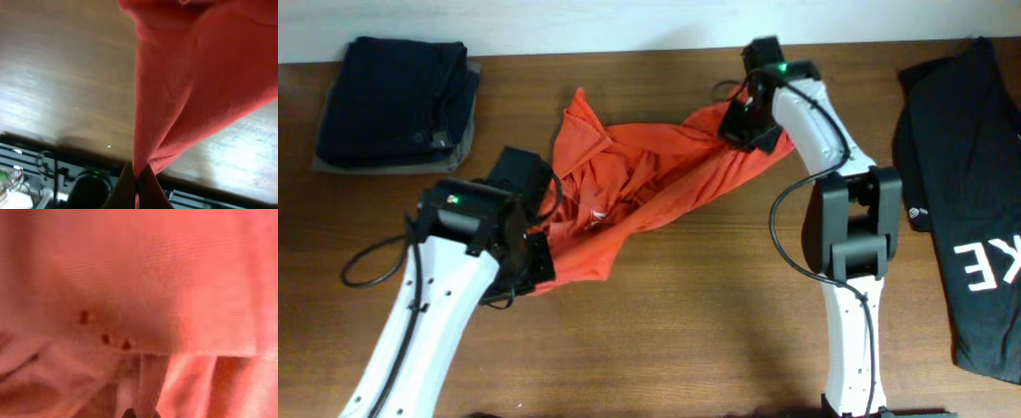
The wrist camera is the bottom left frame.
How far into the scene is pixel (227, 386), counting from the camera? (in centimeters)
approx. 11.6 cm
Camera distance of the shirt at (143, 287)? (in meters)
approx. 0.107 m
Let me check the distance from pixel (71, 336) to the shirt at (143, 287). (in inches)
approx. 1.7 in
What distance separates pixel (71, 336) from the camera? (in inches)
approx. 4.8 in
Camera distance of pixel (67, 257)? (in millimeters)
approx. 112 mm
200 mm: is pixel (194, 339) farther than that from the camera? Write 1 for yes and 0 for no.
0
